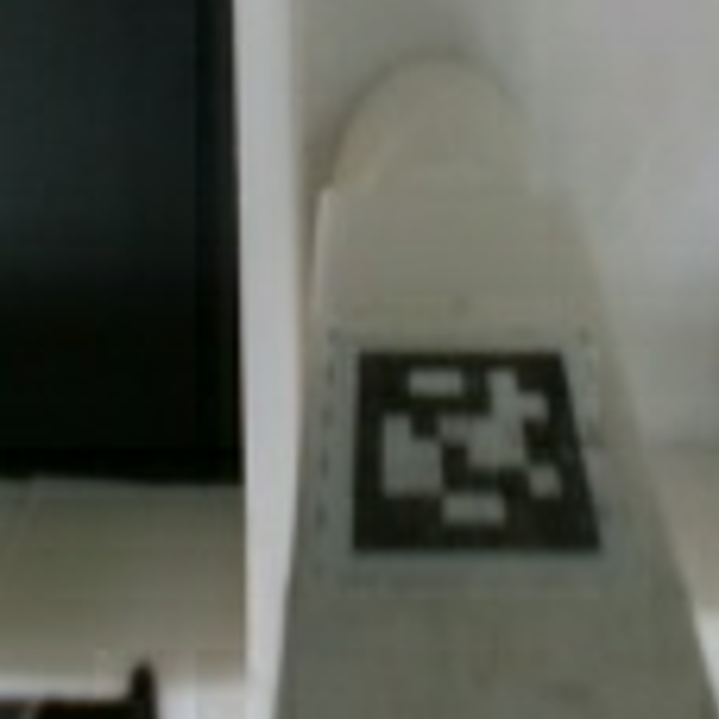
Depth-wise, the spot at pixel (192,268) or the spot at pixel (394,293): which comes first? spot at pixel (394,293)
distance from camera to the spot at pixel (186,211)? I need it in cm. 15.1
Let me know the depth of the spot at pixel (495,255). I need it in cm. 10.8
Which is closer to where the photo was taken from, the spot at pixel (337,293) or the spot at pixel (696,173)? spot at pixel (337,293)
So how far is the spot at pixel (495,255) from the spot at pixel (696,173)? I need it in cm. 5.1
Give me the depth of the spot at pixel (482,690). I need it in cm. 7.0
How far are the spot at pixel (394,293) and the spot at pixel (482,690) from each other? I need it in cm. 3.8
